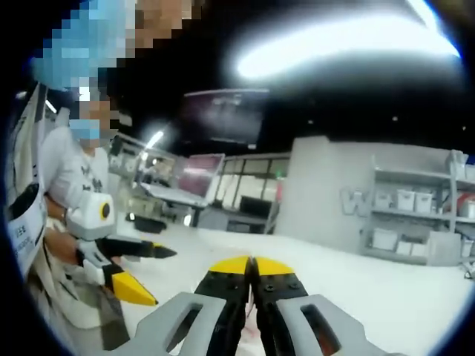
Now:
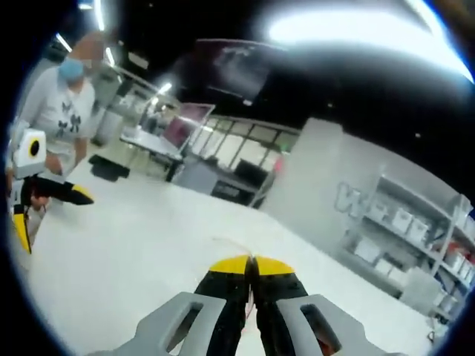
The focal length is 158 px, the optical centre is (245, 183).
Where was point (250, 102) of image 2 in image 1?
[254, 146]
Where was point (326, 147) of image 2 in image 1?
[318, 161]
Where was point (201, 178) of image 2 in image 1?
[214, 221]
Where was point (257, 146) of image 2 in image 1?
[253, 180]
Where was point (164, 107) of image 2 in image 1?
[155, 161]
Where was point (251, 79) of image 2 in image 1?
[249, 125]
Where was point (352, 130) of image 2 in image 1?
[336, 138]
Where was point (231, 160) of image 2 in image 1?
[233, 199]
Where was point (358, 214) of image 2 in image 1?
[365, 212]
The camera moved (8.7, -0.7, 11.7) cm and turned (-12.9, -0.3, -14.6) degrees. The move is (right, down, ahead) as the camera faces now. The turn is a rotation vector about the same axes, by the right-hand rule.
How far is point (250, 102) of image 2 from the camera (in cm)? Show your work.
In image 1: (254, 146)
Lens distortion: too large to triangulate
Depth by eye ≈ 52.1 cm
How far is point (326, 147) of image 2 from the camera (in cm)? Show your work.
In image 1: (318, 161)
Lens distortion: too large to triangulate
Depth by eye ≈ 243.9 cm
